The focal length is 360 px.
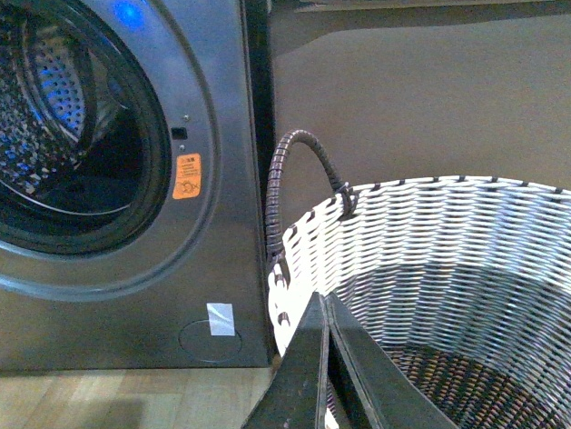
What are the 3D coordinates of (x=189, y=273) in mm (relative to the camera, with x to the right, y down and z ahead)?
(-146, 89, 547)

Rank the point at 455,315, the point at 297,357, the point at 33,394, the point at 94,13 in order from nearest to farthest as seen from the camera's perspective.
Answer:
1. the point at 297,357
2. the point at 94,13
3. the point at 455,315
4. the point at 33,394

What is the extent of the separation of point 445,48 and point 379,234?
218mm

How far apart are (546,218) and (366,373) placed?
1.457ft

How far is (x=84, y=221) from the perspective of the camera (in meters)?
0.54

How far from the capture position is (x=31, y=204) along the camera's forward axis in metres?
0.54

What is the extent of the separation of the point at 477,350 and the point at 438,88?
0.36 meters

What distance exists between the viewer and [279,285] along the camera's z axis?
0.782 ft

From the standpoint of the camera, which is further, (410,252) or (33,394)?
(33,394)

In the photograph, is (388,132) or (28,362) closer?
(388,132)

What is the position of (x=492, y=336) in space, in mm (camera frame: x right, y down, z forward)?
(286, 169, 493)

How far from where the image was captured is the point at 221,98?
16.34 inches

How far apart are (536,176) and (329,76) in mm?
299

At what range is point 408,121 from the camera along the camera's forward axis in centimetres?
43.5

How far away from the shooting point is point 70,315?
60.6cm

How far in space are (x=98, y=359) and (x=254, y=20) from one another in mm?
640

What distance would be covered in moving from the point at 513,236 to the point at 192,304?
466 millimetres

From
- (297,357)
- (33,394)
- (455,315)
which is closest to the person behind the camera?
(297,357)

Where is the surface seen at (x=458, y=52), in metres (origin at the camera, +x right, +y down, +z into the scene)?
(0.191, -0.178, 0.397)

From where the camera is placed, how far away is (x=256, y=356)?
0.65 m

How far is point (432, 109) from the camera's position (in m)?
0.43

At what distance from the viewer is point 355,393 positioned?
2.77 inches
